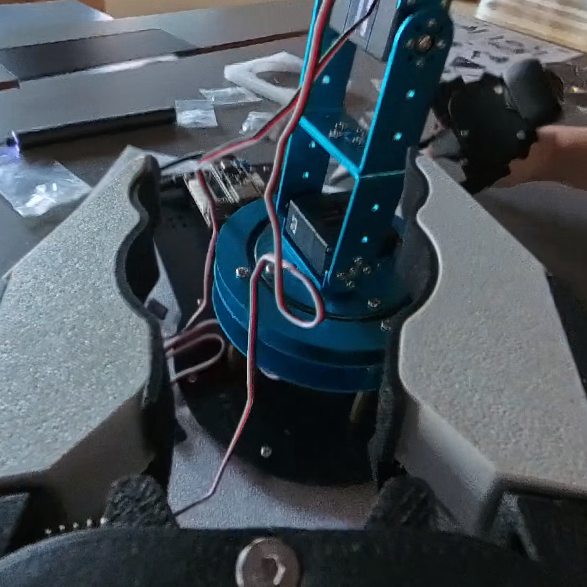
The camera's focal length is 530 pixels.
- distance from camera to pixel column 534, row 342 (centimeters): 8.1
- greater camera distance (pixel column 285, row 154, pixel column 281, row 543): pixel column 285, row 154
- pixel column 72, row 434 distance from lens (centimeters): 7.0
